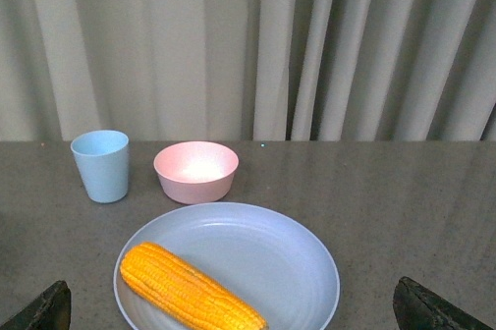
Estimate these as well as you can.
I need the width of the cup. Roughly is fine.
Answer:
7 cm.
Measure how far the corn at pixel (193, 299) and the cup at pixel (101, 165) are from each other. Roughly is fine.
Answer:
24 cm.
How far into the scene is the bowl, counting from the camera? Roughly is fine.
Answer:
61 cm.
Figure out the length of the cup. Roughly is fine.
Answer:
10 cm.
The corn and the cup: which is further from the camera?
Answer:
The cup.
